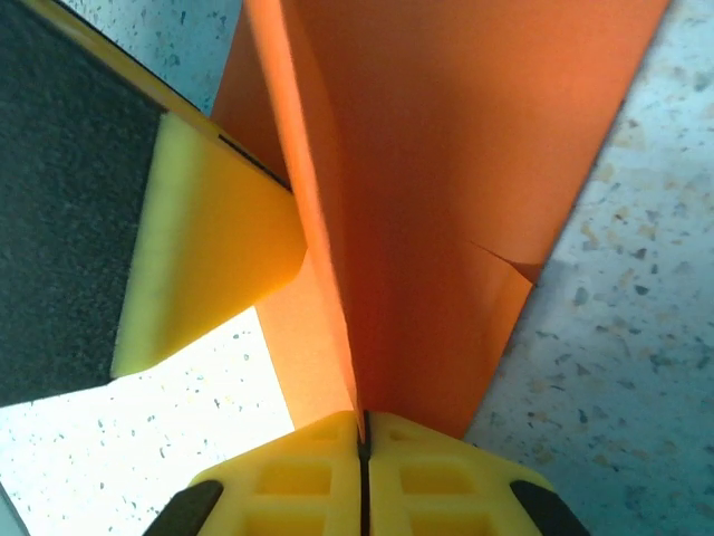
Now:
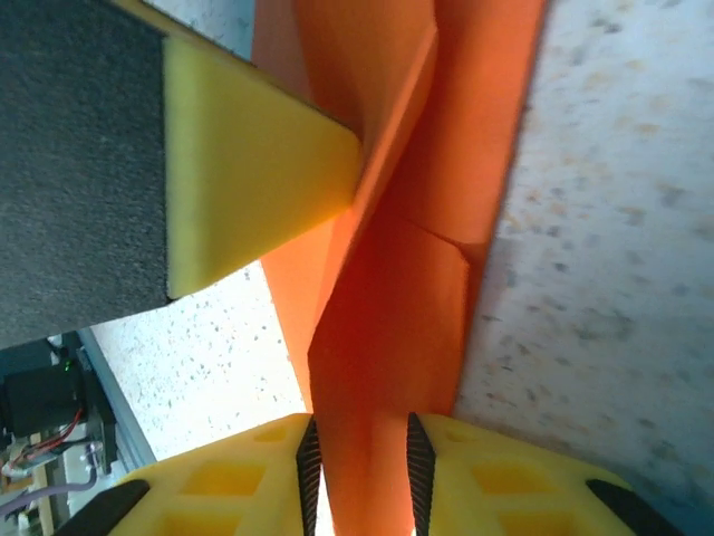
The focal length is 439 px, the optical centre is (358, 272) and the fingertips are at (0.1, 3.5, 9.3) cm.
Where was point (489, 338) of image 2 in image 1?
[540, 355]
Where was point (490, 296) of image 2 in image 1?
[549, 311]
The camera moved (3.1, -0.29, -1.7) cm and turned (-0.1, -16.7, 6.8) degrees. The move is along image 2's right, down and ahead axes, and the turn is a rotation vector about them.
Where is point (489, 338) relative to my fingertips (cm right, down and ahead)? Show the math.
In image 1: (540, 355)
Lens distortion: small
Corrected for the turn = (540, 355) rotated by (0.1, 16.7, -6.8) degrees = (727, 335)
Parallax in x = 727 - 489 = 238 px
Pixels from centre = 727 - 358 = 369 px
Depth = (focal length · move right - pixels from centre · move ahead) / parallax = (439 · 3.1 - 369 · (-1.7)) / 238 = (1360.9 - (-627.3)) / 238 = 1988.2 / 238 = 8.4 cm
Right of the camera = (x - centre x) · depth / focal length = (489 - 358) · 8.4 / 439 = 2.5 cm
Down from the camera = (y - centre y) · depth / focal length = (338 - 272) · 8.4 / 439 = 1.3 cm
From the fingertips = (right, down, depth) - fingertips = (2.5, 1.3, 8.4) - (0.1, 3.5, 9.3) = (2.4, -2.2, -0.9) cm
If I closed now, would that point be between the fingertips? no
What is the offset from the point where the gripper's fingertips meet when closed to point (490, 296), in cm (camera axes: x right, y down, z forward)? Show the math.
In image 1: (549, 311)
Lens distortion: small
Corrected for the turn = (549, 311) rotated by (0.1, 16.7, -6.8) degrees = (733, 282)
Parallax in x = 733 - 490 = 243 px
Pixels from centre = 733 - 358 = 375 px
Depth = (focal length · move right - pixels from centre · move ahead) / parallax = (439 · 3.1 - 375 · (-1.7)) / 243 = (1360.9 - (-637.5)) / 243 = 1998.4 / 243 = 8.2 cm
Right of the camera = (x - centre x) · depth / focal length = (490 - 358) · 8.2 / 439 = 2.5 cm
Down from the camera = (y - centre y) · depth / focal length = (296 - 272) · 8.2 / 439 = 0.4 cm
From the fingertips = (right, down, depth) - fingertips = (2.5, 0.4, 8.2) - (0.1, 3.5, 9.3) = (2.4, -3.1, -1.1) cm
If I closed now, would that point be between the fingertips? no
